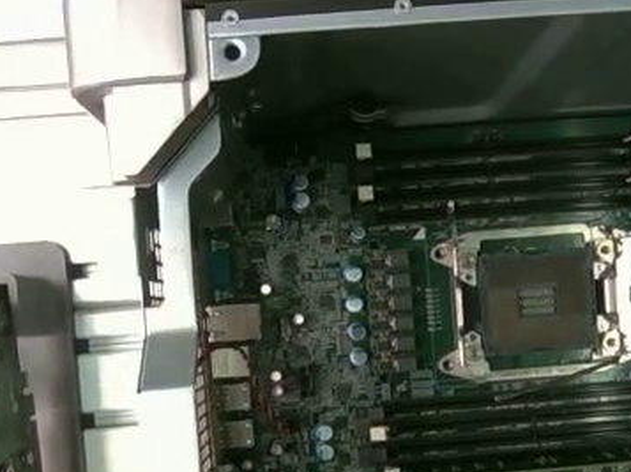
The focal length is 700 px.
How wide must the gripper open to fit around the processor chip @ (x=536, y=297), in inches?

2 in.

